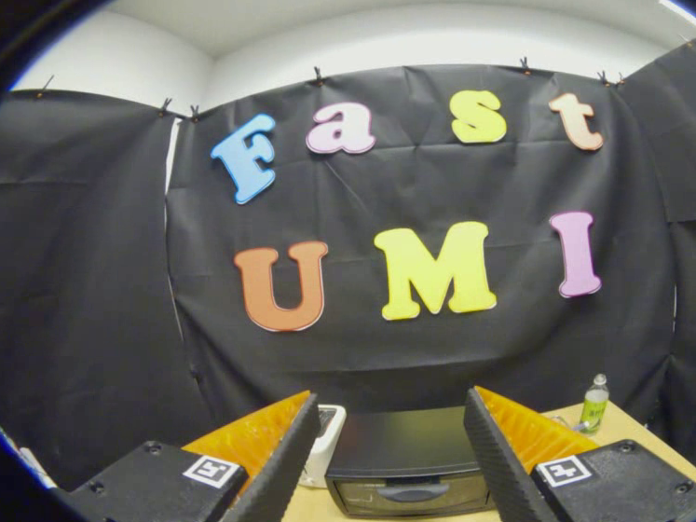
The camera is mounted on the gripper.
**Question:** i need the depth for the spot at pixel <245, 405>
[mm] Just the number.
**Answer:** 902

**Question:** Locate a toaster oven and estimate the distance from the camera (mm). Write "skip" for anything that's not in the picture.
**Answer:** <407, 470>, 356 millimetres

